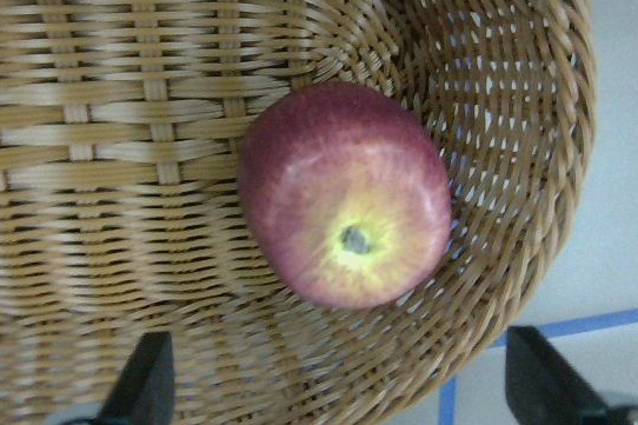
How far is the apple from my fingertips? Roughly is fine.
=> 0.05 m
